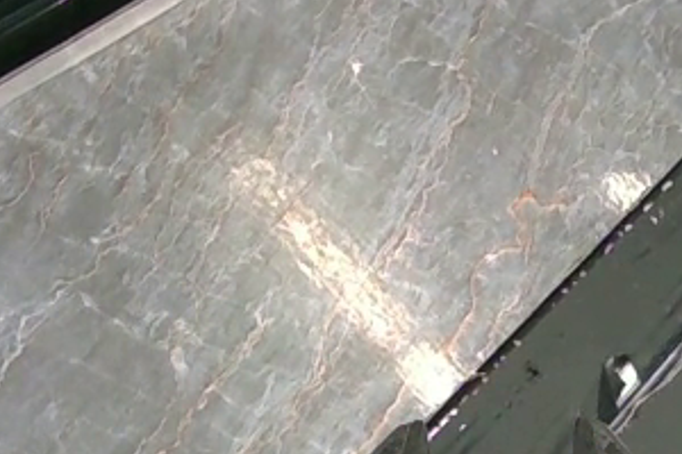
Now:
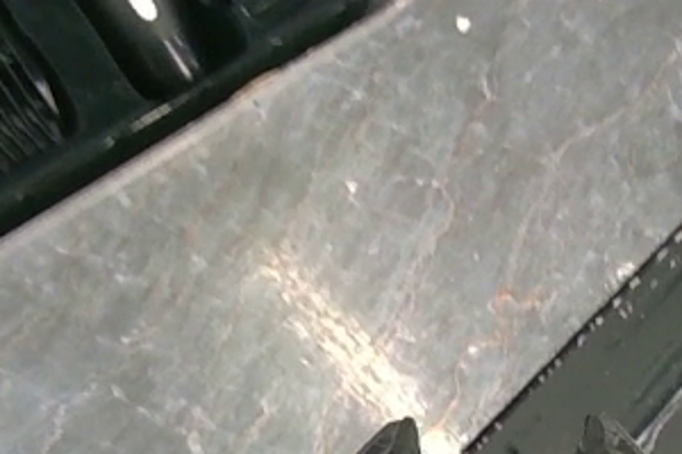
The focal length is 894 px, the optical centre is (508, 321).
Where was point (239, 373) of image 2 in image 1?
[229, 281]
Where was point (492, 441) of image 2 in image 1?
[510, 359]
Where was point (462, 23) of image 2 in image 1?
out of view
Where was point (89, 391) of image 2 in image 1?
[55, 300]
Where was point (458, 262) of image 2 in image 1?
[475, 157]
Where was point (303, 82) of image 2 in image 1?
out of view
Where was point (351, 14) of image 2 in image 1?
out of view
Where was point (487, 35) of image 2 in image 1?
out of view
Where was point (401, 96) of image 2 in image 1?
out of view
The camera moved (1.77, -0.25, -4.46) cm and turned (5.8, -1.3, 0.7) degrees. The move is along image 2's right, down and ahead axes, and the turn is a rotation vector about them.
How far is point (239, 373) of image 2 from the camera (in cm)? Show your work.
Same point in image 1: (229, 281)
Lens distortion: small
Without the rotation = (229, 281) rotated by (-5.8, 1.3, -0.7) degrees = (251, 375)
Parallax in x = 251 - 239 = 12 px
Pixels from centre = 251 - 508 = -257 px
Depth = (focal length * move right - pixels from centre * move ahead) / parallax = (894 * 1.77 - (-257) * (-4.46)) / 12 = (1582.38 - 1146.22) / 12 = 436.16 / 12 = 36.3 cm
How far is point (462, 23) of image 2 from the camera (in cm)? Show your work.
Same point in image 1: out of view, so can't triangulate
Estimated depth ≈ 42.0 cm
